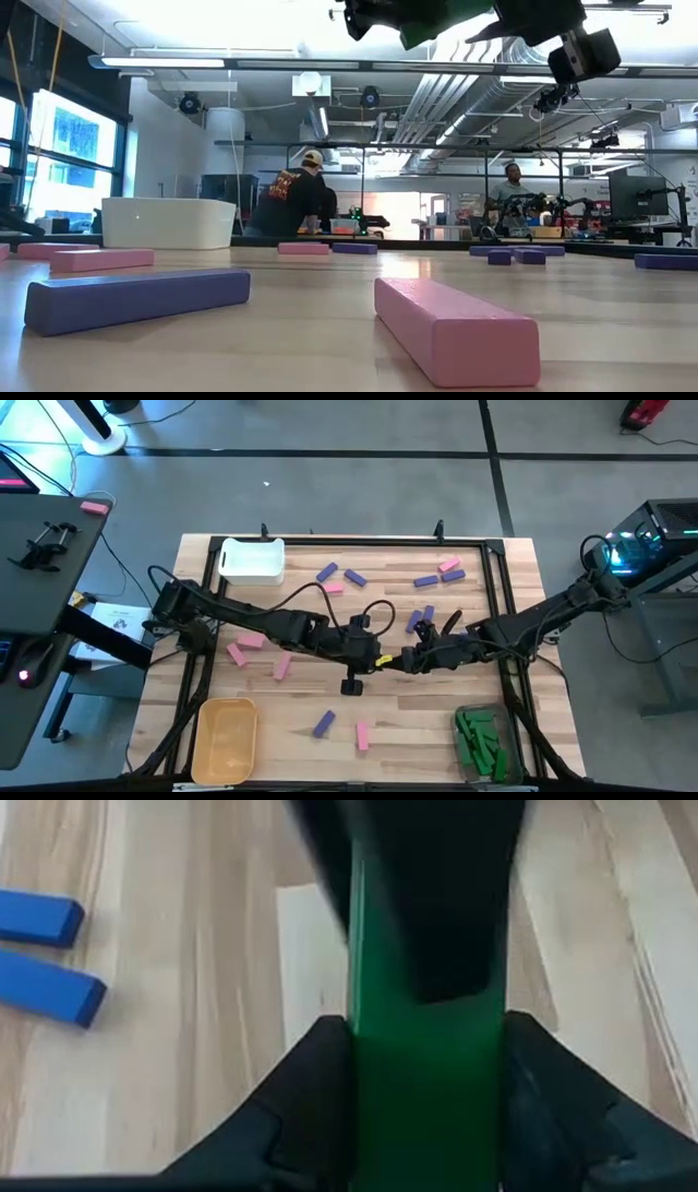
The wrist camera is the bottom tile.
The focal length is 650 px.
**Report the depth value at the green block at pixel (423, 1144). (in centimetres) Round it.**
10

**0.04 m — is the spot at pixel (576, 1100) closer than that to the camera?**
no

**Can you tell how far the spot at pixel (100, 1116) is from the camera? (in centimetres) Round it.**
32

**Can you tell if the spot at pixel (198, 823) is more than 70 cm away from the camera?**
no

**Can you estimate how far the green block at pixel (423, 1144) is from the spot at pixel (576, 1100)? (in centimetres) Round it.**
3

